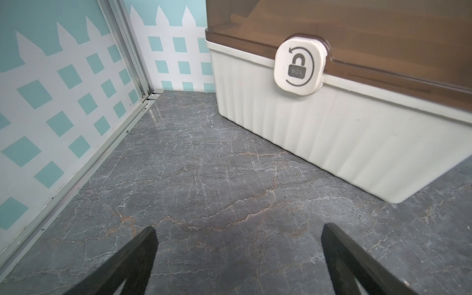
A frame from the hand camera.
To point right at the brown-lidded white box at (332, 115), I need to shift 10 cm to the right and 3 cm up.
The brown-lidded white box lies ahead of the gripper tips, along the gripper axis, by 11 cm.
